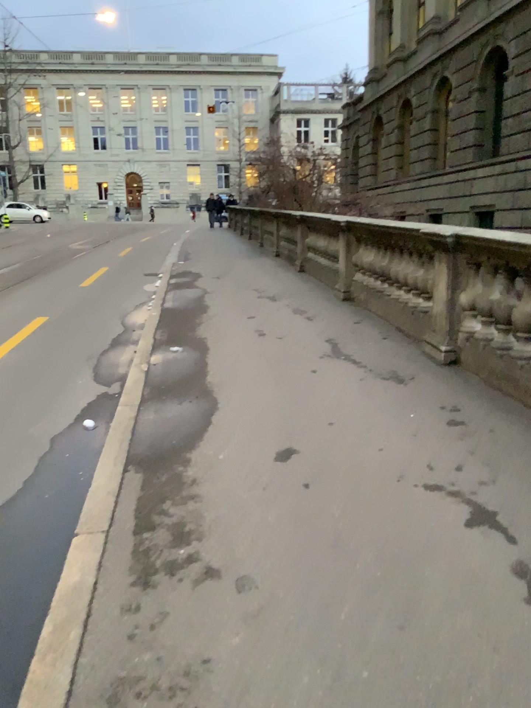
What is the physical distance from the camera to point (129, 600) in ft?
7.09

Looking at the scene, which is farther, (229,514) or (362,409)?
(362,409)

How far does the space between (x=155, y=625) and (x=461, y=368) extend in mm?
3245

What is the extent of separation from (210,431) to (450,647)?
2.08m

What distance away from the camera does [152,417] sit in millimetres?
3938

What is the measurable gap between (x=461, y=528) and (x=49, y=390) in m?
3.48

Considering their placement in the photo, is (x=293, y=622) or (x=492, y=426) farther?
(x=492, y=426)

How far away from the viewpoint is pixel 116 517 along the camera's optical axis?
2.74m

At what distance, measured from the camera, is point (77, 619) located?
2.07 meters

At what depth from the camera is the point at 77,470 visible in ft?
11.1

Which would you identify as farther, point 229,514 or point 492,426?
point 492,426

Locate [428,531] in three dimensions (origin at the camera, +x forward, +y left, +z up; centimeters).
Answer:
(252, -71, -80)

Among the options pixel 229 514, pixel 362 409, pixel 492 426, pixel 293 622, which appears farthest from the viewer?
pixel 362 409

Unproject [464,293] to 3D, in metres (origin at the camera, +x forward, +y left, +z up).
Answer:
(4.53, -1.55, 0.41)

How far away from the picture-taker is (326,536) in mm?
2512

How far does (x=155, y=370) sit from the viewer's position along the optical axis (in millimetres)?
4988

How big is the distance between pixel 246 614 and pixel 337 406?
207cm

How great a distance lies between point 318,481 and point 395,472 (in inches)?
16.2

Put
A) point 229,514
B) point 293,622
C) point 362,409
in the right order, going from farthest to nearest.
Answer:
point 362,409 → point 229,514 → point 293,622

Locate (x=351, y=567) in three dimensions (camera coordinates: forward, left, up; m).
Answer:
(2.31, -0.34, -0.87)

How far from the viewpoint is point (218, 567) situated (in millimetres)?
2328

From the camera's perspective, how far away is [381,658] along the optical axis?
186 cm

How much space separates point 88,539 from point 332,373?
251 cm
